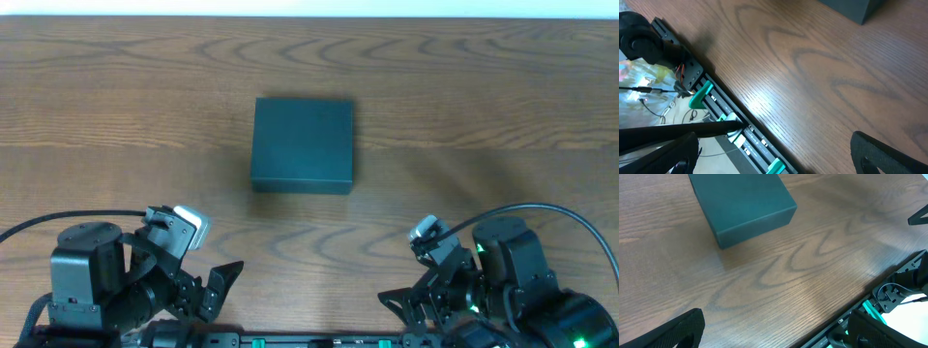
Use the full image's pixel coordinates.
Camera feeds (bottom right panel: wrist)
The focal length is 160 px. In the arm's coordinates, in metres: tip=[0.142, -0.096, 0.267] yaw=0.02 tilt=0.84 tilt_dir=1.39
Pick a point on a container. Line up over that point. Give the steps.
Container: at (741, 203)
Going straight down, the gripper lands at: (746, 319)
Gap right in the image ~ -0.033 m
Gap up in the image ~ 0.243 m
Image right, in the arm's axes = (cos(yaw), sin(yaw)) = (cos(0.02), sin(0.02)) = (1.000, 0.020)
Image up, in the arm's axes = (-sin(yaw), cos(yaw)) = (-0.020, 1.000)
Move = gap right * image right + gap up * image up = -0.033 * (1.000, 0.020) + 0.243 * (-0.020, 1.000) = (-0.038, 0.242) m
Goal = tip + move = (0.142, -0.096) + (-0.038, 0.242) = (0.104, 0.146) m
Distance to move = sqrt((-0.038)**2 + 0.242**2) = 0.245 m
Lined up before the move (within 0.02 m)? 0.245 >= 0.02, so no
